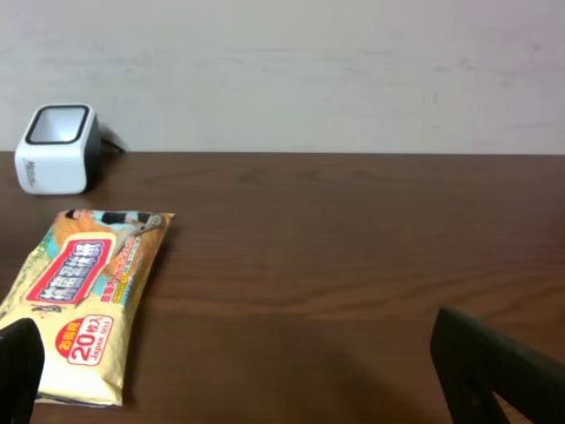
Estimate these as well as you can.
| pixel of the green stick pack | No green stick pack in view. |
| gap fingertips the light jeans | Can't see any light jeans. |
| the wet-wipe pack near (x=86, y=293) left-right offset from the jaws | Left by 4.2 in. |
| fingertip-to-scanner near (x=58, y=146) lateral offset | Left by 8.4 in. |
